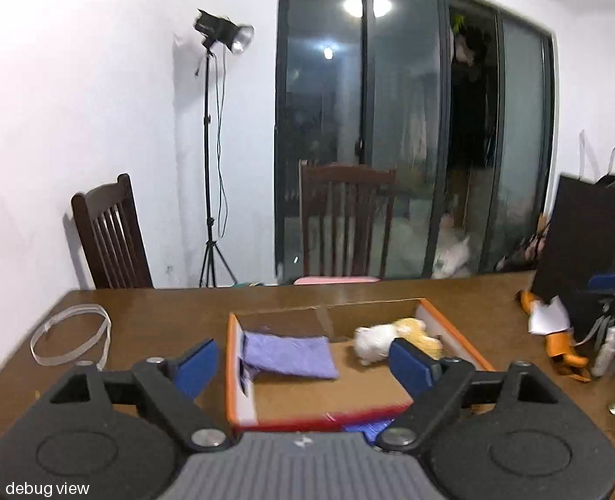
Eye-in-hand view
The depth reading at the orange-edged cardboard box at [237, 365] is 39 cm.
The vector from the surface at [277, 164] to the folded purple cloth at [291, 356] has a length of 167 cm.
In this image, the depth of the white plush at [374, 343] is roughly 46 cm.
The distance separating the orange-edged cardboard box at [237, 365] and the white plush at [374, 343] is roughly 20 cm.
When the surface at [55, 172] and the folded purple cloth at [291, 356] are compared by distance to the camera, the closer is the folded purple cloth at [291, 356].
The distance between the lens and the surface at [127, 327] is 54 cm.
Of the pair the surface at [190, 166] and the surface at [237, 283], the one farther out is the surface at [237, 283].
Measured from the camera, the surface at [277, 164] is 197 cm away.
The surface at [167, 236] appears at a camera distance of 162 cm.
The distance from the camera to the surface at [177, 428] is 6 cm.
